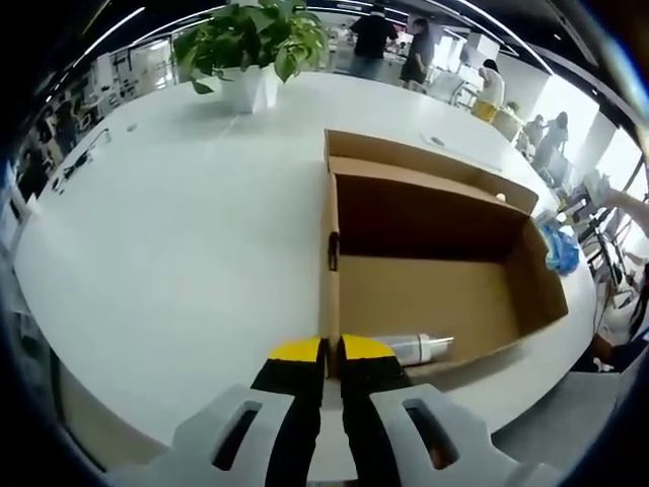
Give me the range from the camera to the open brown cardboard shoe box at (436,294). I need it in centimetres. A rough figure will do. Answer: 22
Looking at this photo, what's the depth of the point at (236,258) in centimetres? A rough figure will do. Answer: 22
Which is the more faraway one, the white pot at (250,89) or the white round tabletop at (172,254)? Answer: white pot
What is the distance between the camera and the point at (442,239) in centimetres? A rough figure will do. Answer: 24
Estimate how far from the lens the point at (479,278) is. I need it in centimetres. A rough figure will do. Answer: 24
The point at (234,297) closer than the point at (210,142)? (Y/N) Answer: Y
